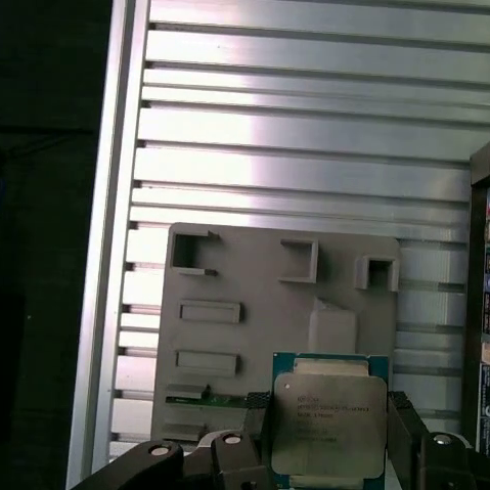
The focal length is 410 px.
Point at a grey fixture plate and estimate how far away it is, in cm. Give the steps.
Location: (235, 307)
Endpoints: (160, 330), (393, 346)
Size in pixels = √((393 - 160)² + (346 - 330)²) = 234 px
Real size ≈ 21.6 cm
Depth = focal length × real size / size in pixels = 410 × 21.6 / 234 = 37.8 cm
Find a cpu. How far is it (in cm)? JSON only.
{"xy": [325, 420], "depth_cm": 15.0}
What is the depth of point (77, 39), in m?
1.245
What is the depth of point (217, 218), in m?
0.391
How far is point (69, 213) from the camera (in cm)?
121.1
